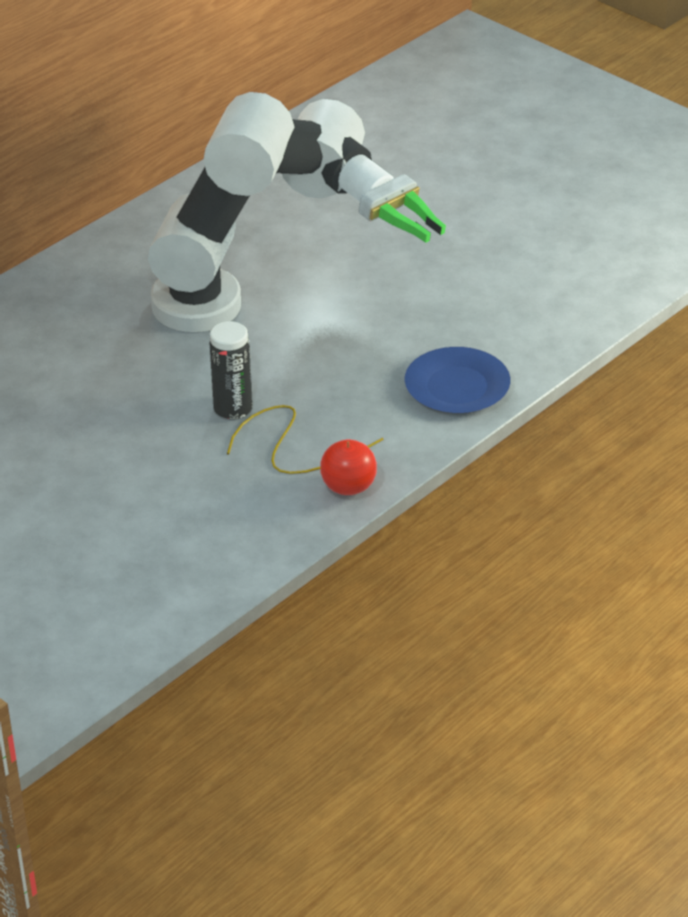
* **the jar near (230, 370) distance to camera (m):** 3.49
* **the plate near (457, 379) z-depth (m):** 3.62
* **camera depth of the point at (433, 62) (m):** 4.34
* **the point at (291, 397) depth value (m):** 3.60
* **the point at (627, 188) z-depth (m):** 4.02
* **point-to-point distance the plate near (457, 379)–the jar near (230, 370) (m):** 0.37
